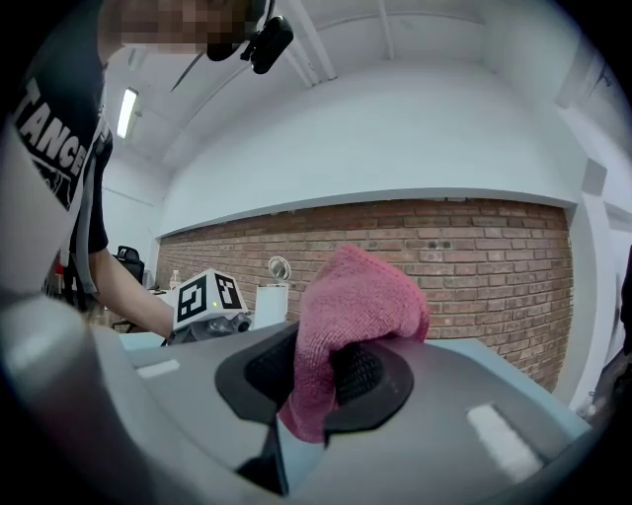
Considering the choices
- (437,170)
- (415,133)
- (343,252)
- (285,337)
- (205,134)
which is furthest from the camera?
(205,134)

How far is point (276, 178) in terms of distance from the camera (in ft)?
2.985

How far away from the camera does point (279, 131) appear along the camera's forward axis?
105.5 centimetres

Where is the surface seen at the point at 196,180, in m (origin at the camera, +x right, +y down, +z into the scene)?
(-1.738, -0.965, 1.636)

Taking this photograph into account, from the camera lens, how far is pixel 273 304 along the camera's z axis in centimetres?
60.8

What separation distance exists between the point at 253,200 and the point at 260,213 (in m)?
0.101

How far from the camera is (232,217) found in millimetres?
1086

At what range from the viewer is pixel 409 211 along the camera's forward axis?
0.682 m

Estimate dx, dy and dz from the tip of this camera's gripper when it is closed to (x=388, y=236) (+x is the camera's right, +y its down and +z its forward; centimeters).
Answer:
(35.3, -11.8, 59.5)

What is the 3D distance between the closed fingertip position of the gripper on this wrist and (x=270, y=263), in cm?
68.9

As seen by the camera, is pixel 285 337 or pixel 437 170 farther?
pixel 437 170

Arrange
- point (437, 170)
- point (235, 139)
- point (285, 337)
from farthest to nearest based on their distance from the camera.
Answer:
1. point (235, 139)
2. point (437, 170)
3. point (285, 337)

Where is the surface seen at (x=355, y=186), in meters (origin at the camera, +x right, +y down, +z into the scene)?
(0.177, -0.302, 0.677)

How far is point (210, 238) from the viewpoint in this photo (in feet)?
4.436

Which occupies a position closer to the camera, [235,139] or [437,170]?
[437,170]

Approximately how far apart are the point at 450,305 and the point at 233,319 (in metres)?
0.804

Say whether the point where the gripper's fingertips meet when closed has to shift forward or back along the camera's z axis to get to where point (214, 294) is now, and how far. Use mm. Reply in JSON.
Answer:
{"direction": "forward", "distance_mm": 39}

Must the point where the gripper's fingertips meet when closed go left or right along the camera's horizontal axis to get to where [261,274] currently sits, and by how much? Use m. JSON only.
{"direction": "left", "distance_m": 0.388}

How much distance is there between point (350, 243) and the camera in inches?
30.43

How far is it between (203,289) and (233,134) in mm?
2258

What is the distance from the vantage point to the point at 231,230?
1.211 metres

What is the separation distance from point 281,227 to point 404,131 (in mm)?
953

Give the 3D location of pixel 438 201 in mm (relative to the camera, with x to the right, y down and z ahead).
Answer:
(616, -245, 626)

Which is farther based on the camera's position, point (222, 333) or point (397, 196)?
point (397, 196)

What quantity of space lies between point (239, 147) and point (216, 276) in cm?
173.1

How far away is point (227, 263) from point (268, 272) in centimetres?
48.3

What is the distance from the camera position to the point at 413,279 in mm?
615
